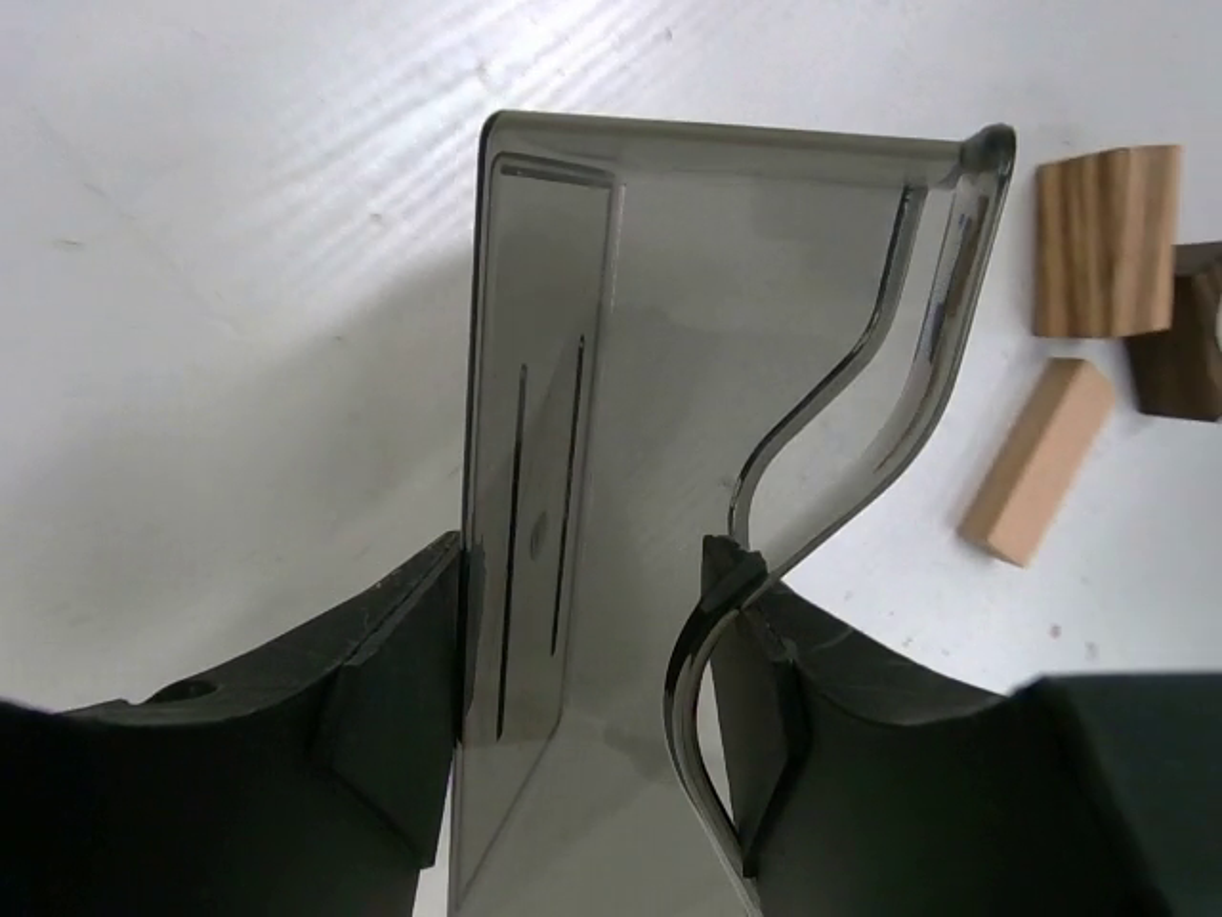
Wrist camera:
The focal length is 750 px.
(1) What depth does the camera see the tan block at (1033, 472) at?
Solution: 10.4 in
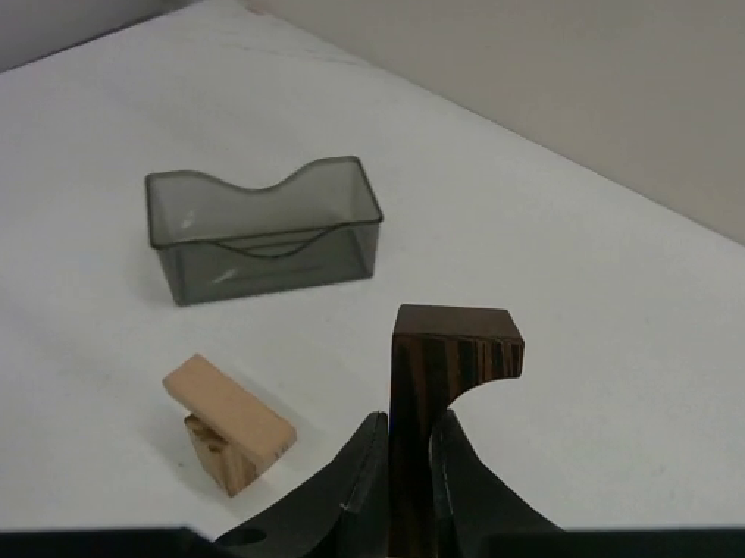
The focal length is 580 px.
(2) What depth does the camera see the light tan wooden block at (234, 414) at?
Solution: 11.8 in
